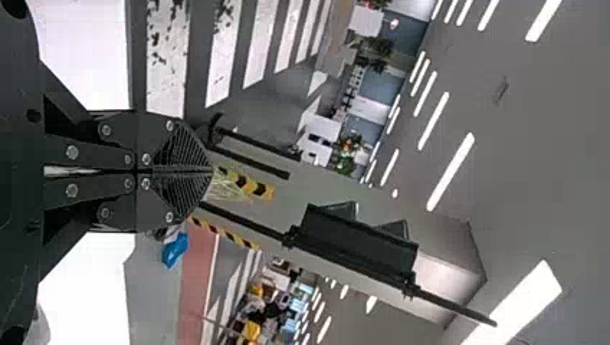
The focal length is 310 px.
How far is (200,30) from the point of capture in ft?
7.26

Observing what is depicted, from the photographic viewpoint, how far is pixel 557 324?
1.73 meters

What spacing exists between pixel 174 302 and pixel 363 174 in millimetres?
12392

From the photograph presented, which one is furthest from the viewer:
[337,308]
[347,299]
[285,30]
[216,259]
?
[337,308]

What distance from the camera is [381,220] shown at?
2.85m

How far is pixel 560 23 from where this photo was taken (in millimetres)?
2937

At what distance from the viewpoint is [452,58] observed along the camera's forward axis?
673.0 centimetres

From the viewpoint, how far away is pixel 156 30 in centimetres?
179.1

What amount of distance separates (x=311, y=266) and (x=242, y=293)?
6.46m

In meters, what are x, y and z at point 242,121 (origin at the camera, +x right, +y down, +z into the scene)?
(-0.737, -0.585, 3.672)

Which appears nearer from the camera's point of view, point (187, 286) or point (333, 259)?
point (333, 259)

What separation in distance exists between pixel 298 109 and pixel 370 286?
443.9 cm

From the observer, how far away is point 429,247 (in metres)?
2.67

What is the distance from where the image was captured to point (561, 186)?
210.9 centimetres

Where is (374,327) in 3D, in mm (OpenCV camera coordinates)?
(1101, 2474, 4912)

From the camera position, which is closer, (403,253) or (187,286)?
(403,253)

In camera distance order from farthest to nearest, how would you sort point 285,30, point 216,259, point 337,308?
1. point 337,308
2. point 216,259
3. point 285,30

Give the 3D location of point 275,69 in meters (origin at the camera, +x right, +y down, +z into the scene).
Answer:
(-0.388, -1.332, 4.088)

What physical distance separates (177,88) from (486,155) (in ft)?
10.27

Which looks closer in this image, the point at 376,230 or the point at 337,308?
the point at 376,230

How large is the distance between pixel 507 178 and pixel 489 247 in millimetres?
653

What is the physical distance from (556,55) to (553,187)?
1.40 meters

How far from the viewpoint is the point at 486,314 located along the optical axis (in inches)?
92.10
